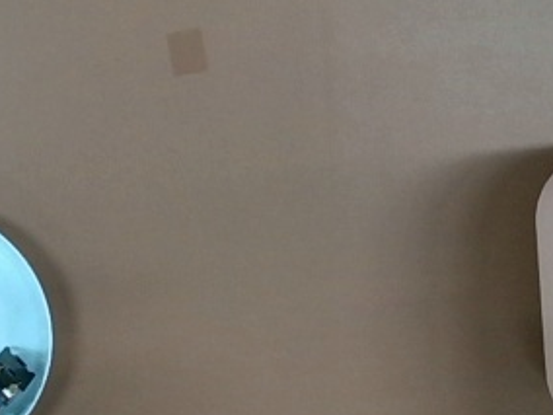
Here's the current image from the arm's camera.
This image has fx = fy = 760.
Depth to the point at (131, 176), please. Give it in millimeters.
~520 millimeters
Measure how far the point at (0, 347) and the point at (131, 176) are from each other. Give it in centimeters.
~15.3 centimeters
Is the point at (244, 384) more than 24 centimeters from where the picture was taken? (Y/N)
Y
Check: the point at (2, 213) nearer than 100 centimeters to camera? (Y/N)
Y
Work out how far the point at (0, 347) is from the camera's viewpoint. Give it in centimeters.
~52.2 centimeters
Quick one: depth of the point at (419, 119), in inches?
~20.7 inches
